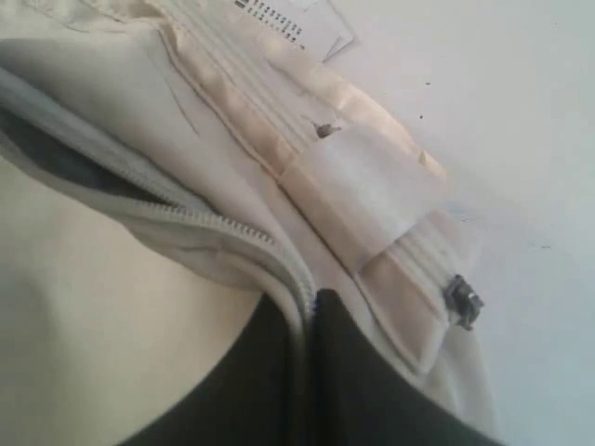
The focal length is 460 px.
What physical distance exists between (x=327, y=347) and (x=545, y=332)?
225 millimetres

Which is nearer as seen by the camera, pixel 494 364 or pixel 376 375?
pixel 376 375

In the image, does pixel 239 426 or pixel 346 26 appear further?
pixel 346 26

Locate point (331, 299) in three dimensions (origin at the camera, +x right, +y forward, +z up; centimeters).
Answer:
(0.8, 10.8, -2.2)

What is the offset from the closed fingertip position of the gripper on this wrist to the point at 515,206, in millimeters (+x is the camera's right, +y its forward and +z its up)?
(127, 151, 32)

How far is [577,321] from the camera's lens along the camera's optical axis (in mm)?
262

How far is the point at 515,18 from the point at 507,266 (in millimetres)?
152

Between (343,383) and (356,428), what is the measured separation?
13 millimetres

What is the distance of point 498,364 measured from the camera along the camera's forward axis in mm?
259

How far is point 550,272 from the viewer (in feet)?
0.87

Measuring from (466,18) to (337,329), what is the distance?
25.7 centimetres

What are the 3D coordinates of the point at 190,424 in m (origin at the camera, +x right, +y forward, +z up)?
(-0.014, 0.063, -0.030)

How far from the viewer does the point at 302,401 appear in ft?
0.33

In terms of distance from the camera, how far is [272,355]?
84 millimetres

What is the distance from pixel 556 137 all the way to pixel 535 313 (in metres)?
0.10

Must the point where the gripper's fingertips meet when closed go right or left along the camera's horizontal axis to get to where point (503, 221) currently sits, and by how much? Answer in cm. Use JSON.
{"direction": "right", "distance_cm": 11.9}

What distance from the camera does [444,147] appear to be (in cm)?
27.4

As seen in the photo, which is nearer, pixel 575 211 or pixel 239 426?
pixel 239 426

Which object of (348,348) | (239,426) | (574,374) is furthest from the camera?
(574,374)

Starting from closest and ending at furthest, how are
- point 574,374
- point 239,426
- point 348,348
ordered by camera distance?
point 239,426 → point 348,348 → point 574,374

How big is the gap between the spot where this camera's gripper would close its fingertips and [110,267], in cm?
12.8

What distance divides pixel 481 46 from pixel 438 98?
4.2 cm

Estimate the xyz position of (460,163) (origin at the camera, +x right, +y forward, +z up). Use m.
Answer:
(0.097, 0.273, 0.024)

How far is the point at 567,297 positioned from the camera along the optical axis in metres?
0.26

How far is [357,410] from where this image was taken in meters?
0.07

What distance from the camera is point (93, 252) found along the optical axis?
8.44 inches

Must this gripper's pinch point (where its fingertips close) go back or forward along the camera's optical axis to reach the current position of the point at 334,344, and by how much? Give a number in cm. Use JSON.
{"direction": "back", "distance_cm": 3.3}
